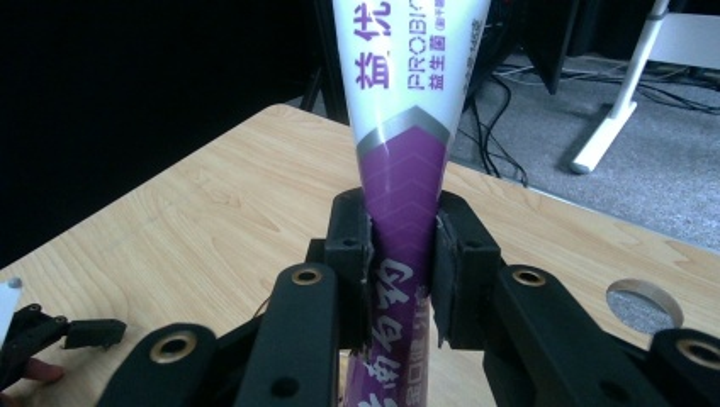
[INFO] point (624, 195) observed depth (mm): 1119
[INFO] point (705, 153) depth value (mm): 1198
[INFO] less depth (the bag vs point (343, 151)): not found
